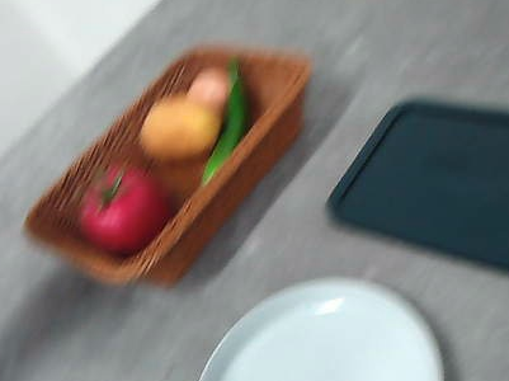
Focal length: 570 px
If the robot picked up the tomato at pixel (126, 208), it would carry it to the plate at pixel (334, 338) by moving it to the right in the frame.
Since the green vegetable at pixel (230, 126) won't move, the tomato at pixel (126, 208) must go to the right in the image to meet it.
the on-screen vertical direction for getting the tomato at pixel (126, 208) to the plate at pixel (334, 338) is down
